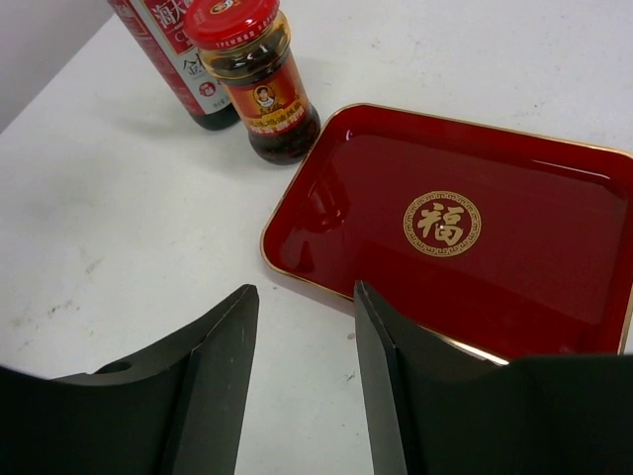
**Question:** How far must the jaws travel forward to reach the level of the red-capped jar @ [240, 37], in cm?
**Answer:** Roughly 17.0cm ahead of the tips.

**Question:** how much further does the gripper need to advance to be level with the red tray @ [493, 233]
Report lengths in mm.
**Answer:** Something like 100mm.

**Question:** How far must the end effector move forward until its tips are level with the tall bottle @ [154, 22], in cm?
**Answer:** 23.4cm or so.

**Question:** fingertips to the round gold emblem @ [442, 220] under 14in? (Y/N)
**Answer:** Y

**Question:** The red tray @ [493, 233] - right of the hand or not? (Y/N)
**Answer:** Y

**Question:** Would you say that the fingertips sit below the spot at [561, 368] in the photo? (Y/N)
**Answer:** N.

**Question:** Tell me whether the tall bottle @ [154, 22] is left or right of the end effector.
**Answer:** Left, that's it.

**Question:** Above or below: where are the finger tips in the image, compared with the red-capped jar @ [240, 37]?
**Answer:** The finger tips appear below the red-capped jar @ [240, 37] in the image.

